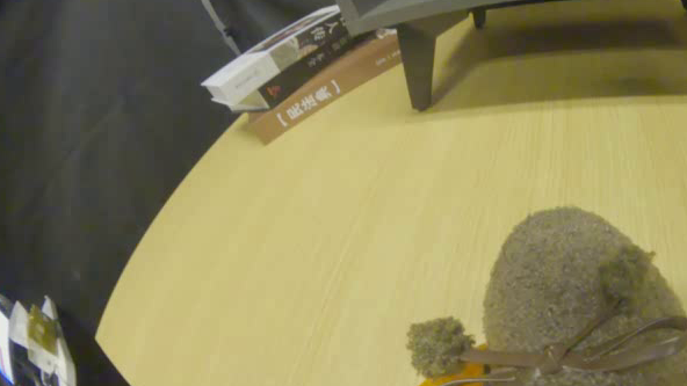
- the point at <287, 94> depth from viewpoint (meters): 0.202
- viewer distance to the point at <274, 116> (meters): 0.204
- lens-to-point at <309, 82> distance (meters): 0.204
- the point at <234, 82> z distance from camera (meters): 0.183
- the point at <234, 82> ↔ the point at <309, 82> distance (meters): 0.044
